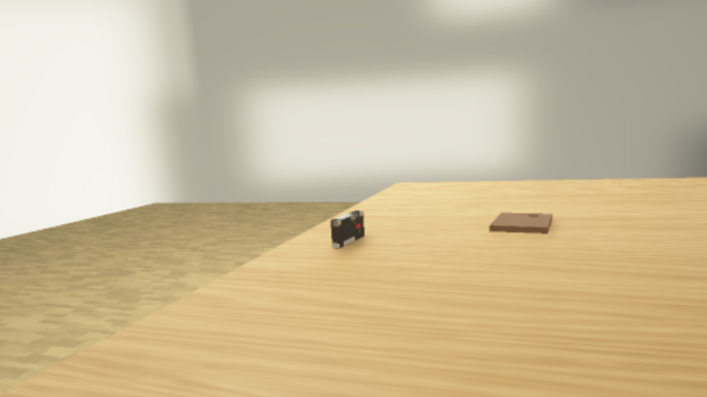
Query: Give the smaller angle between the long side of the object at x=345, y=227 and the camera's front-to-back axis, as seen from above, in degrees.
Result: 27
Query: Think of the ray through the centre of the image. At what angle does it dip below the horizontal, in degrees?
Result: 8
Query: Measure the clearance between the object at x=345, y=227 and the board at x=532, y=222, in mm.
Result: 155
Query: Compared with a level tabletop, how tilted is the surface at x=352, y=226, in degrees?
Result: 90
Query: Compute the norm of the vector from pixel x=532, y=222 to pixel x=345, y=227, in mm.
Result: 235
